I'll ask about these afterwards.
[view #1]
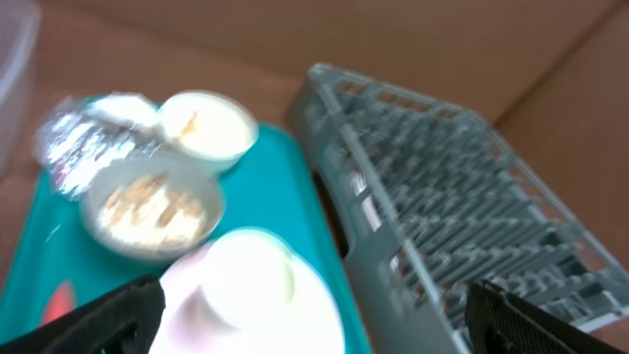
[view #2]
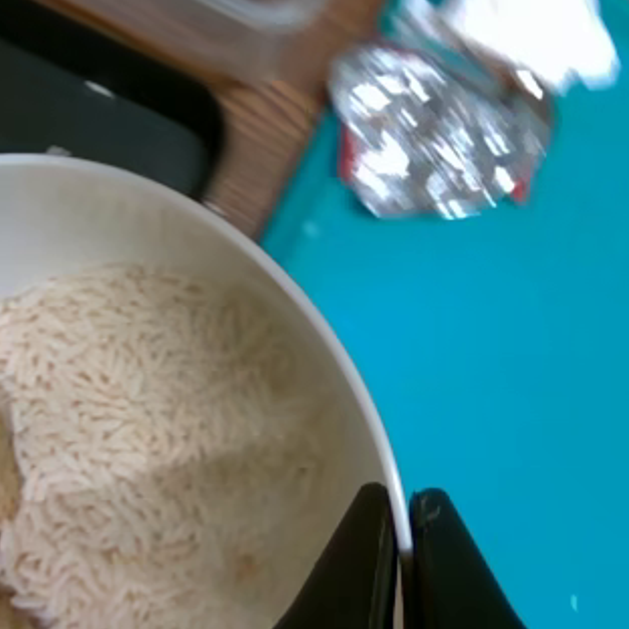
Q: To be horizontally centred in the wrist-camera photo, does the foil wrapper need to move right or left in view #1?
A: right
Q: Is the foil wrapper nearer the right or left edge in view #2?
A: right
